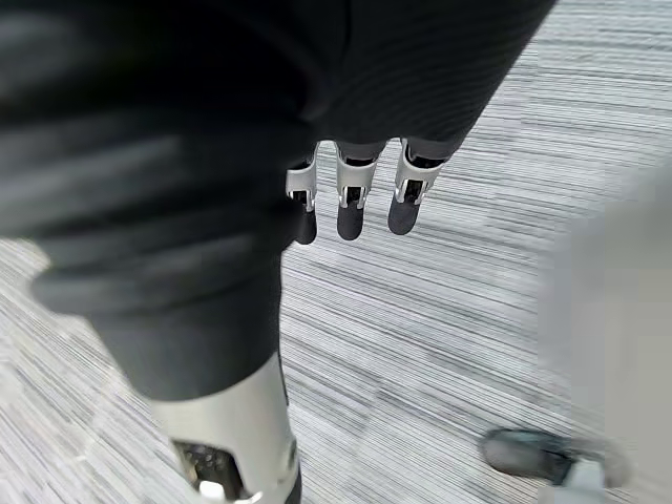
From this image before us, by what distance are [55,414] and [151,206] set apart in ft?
3.901

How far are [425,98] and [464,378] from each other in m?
0.522

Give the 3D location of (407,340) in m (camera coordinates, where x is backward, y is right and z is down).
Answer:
(-0.544, 0.135, 0.129)

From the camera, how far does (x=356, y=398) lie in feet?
1.850

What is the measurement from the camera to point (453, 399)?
1.667 feet

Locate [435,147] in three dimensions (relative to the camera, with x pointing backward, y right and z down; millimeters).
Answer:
(-111, 37, -41)

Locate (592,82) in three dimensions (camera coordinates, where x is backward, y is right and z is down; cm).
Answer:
(-48.1, 40.2, -27.9)

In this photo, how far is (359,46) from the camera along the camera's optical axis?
5.6cm

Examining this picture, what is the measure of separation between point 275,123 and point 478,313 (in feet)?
1.737

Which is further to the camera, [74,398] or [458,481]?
[74,398]

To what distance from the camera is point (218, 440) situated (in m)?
0.067

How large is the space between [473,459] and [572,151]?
1.617 ft

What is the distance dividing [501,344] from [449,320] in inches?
3.17

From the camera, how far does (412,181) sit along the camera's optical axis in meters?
0.141

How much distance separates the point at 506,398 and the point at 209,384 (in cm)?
54.2

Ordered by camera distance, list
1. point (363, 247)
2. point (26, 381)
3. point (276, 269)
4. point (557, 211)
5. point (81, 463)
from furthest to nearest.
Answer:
point (26, 381) → point (81, 463) → point (363, 247) → point (557, 211) → point (276, 269)

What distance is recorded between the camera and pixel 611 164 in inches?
18.11

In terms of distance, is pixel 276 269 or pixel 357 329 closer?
pixel 276 269

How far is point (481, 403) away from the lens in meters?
0.494

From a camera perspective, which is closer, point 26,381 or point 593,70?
point 593,70

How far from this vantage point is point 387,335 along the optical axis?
558 millimetres

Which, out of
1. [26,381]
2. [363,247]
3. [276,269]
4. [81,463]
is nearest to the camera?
[276,269]

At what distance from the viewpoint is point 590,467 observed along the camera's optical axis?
424mm
